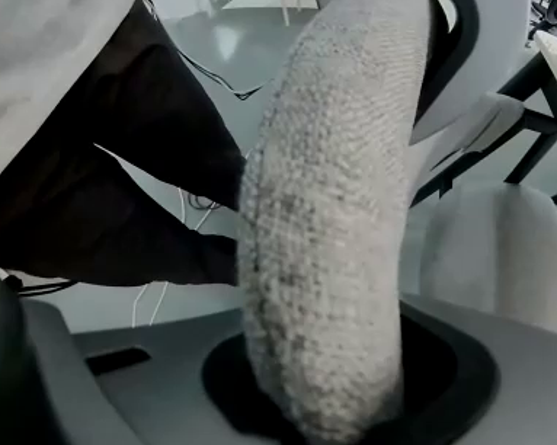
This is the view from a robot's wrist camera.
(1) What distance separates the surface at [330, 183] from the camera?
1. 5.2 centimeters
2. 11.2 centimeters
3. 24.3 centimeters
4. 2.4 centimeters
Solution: 2
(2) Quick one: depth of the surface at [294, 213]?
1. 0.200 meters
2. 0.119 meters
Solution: 2
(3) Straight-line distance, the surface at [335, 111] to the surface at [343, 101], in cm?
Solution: 0.8 centimeters
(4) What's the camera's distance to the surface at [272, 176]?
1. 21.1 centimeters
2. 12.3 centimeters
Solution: 2
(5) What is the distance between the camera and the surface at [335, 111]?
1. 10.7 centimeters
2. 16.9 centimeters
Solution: 1
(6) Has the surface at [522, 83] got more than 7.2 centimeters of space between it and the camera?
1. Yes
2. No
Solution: 1
